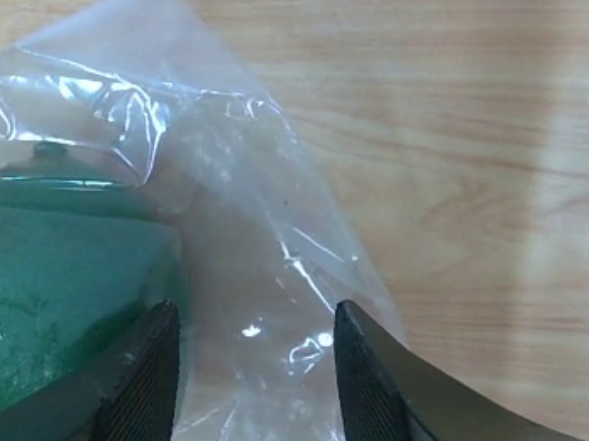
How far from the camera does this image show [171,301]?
0.504 ft

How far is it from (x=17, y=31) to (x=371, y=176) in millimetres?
109

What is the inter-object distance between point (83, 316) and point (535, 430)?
0.095 metres

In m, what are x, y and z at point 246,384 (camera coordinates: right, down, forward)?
(-0.014, 0.047, 0.185)

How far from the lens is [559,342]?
0.159 meters

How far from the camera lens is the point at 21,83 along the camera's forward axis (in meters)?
0.184

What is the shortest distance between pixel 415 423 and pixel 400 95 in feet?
0.309

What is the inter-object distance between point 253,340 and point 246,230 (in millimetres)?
31

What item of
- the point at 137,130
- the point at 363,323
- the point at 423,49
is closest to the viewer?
the point at 363,323

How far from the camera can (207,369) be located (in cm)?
18.7

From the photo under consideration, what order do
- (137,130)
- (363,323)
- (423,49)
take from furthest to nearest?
(137,130)
(423,49)
(363,323)

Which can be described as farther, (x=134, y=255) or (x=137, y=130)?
(x=137, y=130)

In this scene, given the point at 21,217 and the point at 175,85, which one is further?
the point at 175,85

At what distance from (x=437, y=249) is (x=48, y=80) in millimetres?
115

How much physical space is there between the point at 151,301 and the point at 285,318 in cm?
3.9

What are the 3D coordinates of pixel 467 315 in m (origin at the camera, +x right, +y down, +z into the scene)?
(0.043, 0.023, 0.164)

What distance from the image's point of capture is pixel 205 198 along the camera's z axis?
175mm

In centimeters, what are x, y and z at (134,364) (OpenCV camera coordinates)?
(-2.6, 2.3, 10.3)

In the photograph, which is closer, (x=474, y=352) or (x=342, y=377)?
(x=342, y=377)

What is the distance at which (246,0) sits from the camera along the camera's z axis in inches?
6.40

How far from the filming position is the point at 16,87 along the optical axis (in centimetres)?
18.5

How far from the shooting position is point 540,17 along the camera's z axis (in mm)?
145

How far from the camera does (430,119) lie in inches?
6.15
